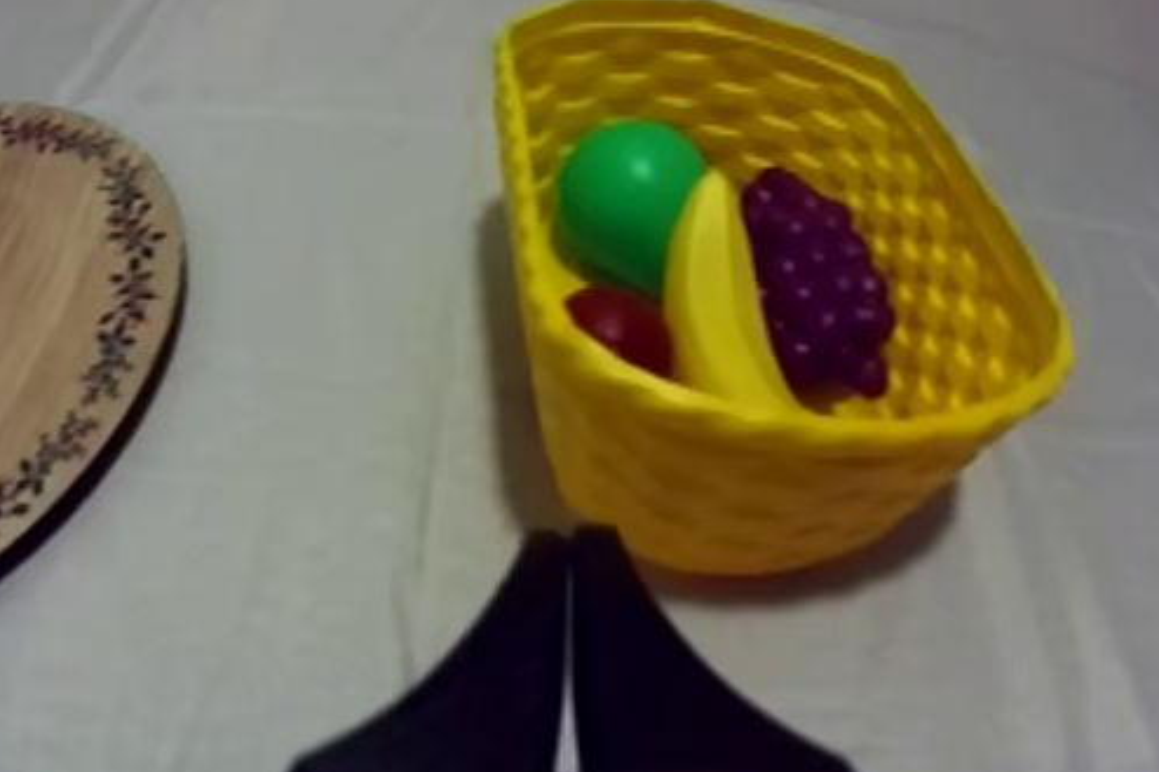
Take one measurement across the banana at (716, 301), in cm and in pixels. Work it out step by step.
Real size ≈ 3.4 cm
Opposite edges: (668, 317), (755, 290)
Size in pixels = sqrt((755 - 668)^2 + (317 - 290)^2) = 91 px
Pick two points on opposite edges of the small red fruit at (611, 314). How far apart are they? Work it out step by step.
Real size ≈ 4.0 cm
Opposite edges: (578, 292), (671, 354)
Size in pixels = sqrt((671 - 578)^2 + (354 - 292)^2) = 112 px
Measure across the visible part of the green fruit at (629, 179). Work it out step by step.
Real size ≈ 6.3 cm
Opposite edges: (598, 267), (650, 122)
Size in pixels = sqrt((650 - 598)^2 + (267 - 122)^2) = 154 px
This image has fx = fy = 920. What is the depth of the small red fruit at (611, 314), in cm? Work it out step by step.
Distance = focal length * real size / size in pixels = 920 * 4.0 / 112 = 32.9 cm
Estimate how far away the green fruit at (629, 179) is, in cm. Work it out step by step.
Distance = focal length * real size / size in pixels = 920 * 6.3 / 154 = 37.6 cm
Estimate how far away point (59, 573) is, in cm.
25.3
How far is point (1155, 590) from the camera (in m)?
0.32
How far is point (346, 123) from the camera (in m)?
0.43
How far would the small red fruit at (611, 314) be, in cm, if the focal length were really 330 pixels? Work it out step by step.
Distance = focal length * real size / size in pixels = 330 * 4.0 / 112 = 11.8 cm
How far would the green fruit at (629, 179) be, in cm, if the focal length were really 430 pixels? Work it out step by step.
Distance = focal length * real size / size in pixels = 430 * 6.3 / 154 = 17.6 cm
